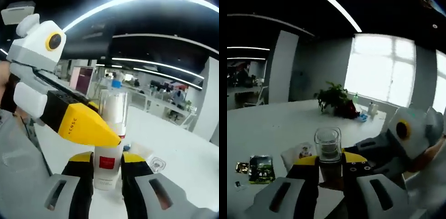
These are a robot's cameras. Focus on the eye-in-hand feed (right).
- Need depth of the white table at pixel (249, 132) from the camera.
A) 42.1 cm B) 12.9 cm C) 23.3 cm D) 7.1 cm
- A) 42.1 cm
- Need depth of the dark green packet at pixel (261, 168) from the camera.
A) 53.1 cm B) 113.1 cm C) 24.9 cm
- C) 24.9 cm
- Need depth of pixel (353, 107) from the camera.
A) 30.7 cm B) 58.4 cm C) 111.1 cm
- C) 111.1 cm
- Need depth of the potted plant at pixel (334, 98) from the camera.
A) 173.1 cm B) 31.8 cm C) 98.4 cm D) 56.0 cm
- C) 98.4 cm
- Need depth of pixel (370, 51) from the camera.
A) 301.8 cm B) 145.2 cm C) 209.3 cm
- C) 209.3 cm
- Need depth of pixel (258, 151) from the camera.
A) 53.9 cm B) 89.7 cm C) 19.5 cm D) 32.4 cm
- D) 32.4 cm
